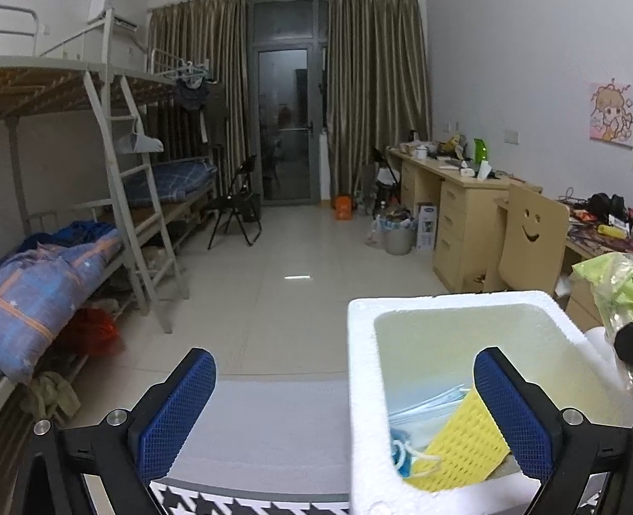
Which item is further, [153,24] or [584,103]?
[153,24]

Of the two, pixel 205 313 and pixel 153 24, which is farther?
pixel 153 24

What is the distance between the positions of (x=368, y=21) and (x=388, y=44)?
366 mm

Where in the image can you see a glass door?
[285, 118]

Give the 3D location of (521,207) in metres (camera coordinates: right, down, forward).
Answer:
(0.777, -0.194, 1.003)

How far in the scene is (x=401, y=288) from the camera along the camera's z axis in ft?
6.56

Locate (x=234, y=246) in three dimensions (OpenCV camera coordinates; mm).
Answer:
(-730, -99, 2739)

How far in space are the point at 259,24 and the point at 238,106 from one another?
1095 millimetres

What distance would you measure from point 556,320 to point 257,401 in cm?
32.0

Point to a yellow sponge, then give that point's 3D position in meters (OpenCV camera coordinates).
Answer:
(464, 449), at (0.105, 0.143, 0.181)

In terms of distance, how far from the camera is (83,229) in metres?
1.31

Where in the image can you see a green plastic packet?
[622,291]

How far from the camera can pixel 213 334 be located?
1.62 meters

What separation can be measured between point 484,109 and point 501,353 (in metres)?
2.66

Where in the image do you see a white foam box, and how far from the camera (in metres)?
[367,414], 0.142 metres

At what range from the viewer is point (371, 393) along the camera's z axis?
0.15 meters

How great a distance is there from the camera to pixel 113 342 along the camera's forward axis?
1338 mm

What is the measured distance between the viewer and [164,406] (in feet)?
0.24

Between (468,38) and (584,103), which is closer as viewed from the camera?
(584,103)

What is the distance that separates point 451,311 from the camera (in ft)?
0.73

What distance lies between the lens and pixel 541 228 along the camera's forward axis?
0.89 m
